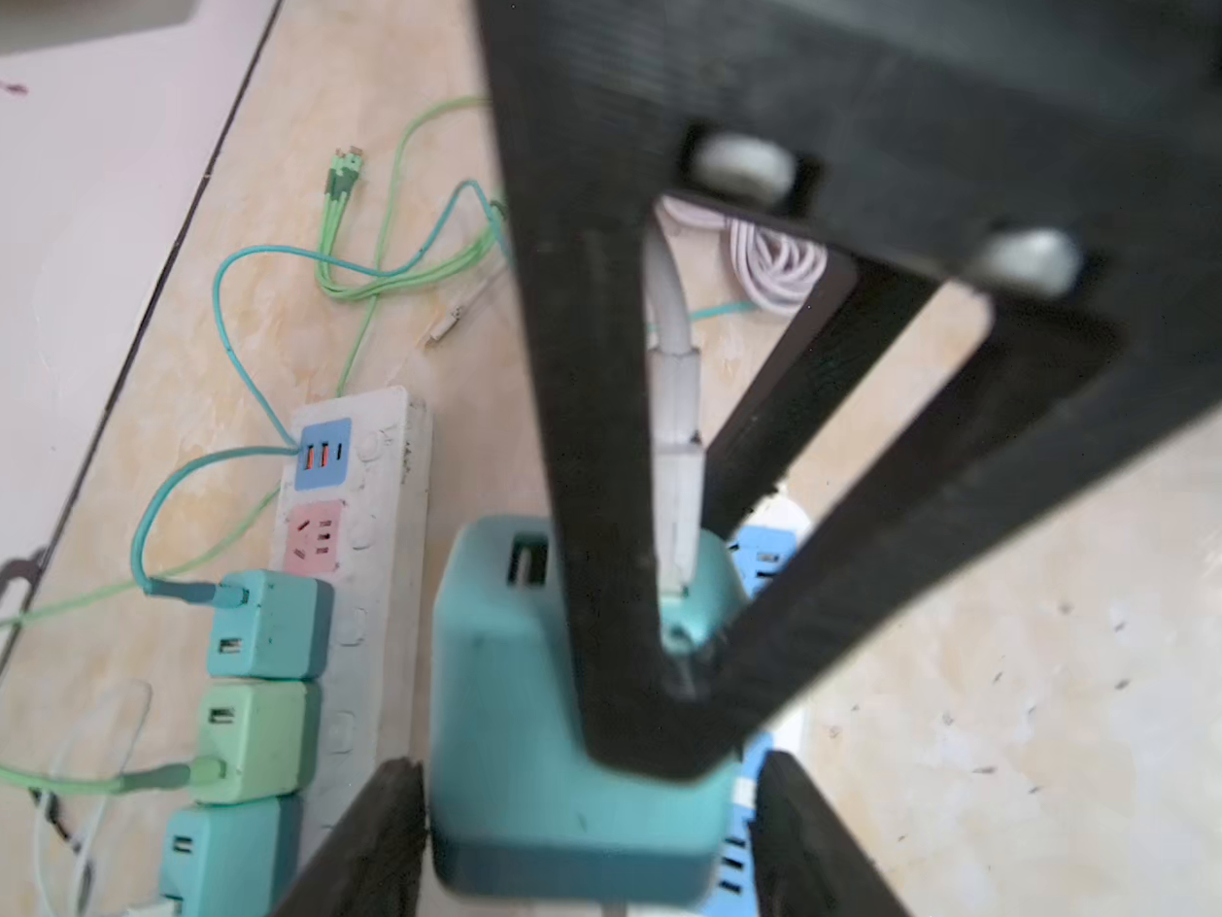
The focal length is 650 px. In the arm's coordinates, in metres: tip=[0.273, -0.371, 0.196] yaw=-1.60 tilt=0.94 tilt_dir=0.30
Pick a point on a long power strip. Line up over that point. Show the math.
Long power strip: at (353, 491)
Where the gripper would land: (575, 801)
Offset right in the image ≈ -0.189 m
Offset up in the image ≈ 0.113 m
Image right, in the arm's axes = (cos(yaw), sin(yaw)) = (cos(-1.60), sin(-1.60)) = (-0.029, -1.000)
Image up, in the arm's axes = (-sin(yaw), cos(yaw)) = (1.000, -0.029)
Move = offset right × image right + offset up × image up = -0.189 × (-0.029, -1.000) + 0.113 × (1.000, -0.029) = (0.118, 0.186) m
Goal = tip + move = (0.273, -0.371) + (0.118, 0.186) = (0.391, -0.185) m
Length of the move = √(0.118² + 0.186²) = 0.220 m
Lined up before moving (within 0.02 m)? 0.220 ≥ 0.02, so no
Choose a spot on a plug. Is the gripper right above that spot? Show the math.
Plug: at (269, 632)
Where the gripper would land: (575, 801)
Offset right in the image ≈ -0.190 m
Offset up in the image ≈ 0.043 m
Image right, in the arm's axes = (cos(yaw), sin(yaw)) = (cos(-1.60), sin(-1.60)) = (-0.029, -1.000)
Image up, in the arm's axes = (-sin(yaw), cos(yaw)) = (1.000, -0.029)
Move = offset right × image right + offset up × image up = -0.190 × (-0.029, -1.000) + 0.043 × (1.000, -0.029) = (0.049, 0.189) m
Goal = tip + move = (0.273, -0.371) + (0.049, 0.189) = (0.322, -0.182) m
Length of the move = √(0.049² + 0.189²) = 0.195 m
Lined up (within 0.02 m)? 0.195 ≥ 0.02, so no
